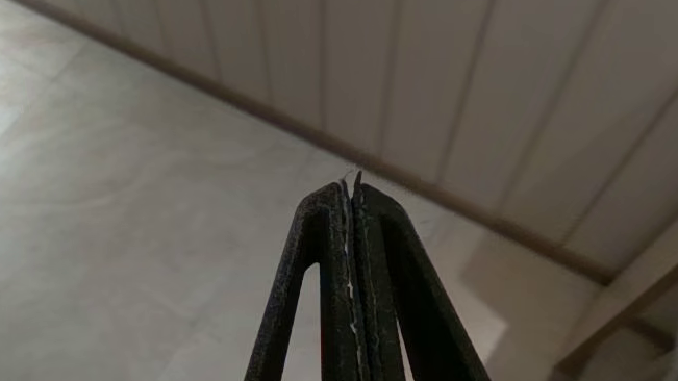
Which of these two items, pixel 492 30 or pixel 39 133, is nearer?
pixel 492 30

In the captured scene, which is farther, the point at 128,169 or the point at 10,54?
the point at 10,54

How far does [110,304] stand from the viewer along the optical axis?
1.200m

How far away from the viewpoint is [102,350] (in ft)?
3.811

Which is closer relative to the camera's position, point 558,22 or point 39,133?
point 558,22

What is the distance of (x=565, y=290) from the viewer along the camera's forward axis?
1.211m

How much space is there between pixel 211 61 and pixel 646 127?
76.1 cm

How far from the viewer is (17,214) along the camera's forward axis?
1294 mm

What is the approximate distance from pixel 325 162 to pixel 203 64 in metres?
0.303

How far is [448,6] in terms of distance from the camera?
896 millimetres

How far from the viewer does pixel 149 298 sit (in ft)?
3.953

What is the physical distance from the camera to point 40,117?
1.400m

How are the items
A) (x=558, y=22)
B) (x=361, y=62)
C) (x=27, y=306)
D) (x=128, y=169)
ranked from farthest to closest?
(x=128, y=169)
(x=27, y=306)
(x=361, y=62)
(x=558, y=22)

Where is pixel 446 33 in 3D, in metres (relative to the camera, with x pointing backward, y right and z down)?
(-0.939, 0.142, -0.209)

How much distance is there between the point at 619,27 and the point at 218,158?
77.1 cm

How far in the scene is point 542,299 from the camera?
120.4 centimetres

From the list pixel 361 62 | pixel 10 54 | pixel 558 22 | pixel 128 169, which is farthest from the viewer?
pixel 10 54

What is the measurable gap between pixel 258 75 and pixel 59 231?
485 millimetres

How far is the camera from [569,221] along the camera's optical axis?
113.6 cm

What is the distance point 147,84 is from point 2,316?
546 mm

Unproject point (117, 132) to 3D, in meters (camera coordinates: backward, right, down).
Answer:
(-1.369, -0.453, -0.118)

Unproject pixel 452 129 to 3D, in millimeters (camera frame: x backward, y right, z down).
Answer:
(-1098, 177, -95)

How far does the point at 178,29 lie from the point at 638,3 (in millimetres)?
801
